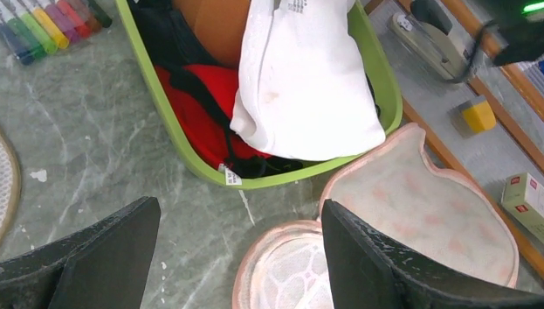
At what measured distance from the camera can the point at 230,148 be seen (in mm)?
372

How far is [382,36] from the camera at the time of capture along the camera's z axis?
588 mm

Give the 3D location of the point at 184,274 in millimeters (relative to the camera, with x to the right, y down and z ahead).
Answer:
(-82, 112, 348)

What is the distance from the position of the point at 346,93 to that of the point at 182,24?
0.551ft

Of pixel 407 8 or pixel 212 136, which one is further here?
pixel 407 8

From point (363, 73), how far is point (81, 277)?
1.172 ft

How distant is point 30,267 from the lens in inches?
2.95

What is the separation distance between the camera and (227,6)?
12.41 inches

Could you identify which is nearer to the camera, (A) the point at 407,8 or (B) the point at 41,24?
(B) the point at 41,24

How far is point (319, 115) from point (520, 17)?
7.16 inches

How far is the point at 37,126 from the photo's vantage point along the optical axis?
33.2 centimetres

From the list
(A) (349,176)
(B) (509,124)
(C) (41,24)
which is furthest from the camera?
(B) (509,124)

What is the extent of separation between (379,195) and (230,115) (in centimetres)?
24.9

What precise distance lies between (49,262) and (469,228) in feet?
1.72

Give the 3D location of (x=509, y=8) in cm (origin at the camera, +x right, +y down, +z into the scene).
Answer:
(11.8, -7.2, 19.2)

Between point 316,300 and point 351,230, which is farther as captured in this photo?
point 316,300

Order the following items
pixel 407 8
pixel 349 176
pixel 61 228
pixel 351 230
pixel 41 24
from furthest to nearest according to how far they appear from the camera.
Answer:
pixel 407 8, pixel 349 176, pixel 41 24, pixel 61 228, pixel 351 230

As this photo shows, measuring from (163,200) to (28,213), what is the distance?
11.5 centimetres

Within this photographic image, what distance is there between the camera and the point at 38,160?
324 mm

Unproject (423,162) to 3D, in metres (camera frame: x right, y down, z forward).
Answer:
(0.207, 0.011, 0.524)

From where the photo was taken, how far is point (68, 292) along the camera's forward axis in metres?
0.07

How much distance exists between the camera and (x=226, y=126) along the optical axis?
0.38 meters

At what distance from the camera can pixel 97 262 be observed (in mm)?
88
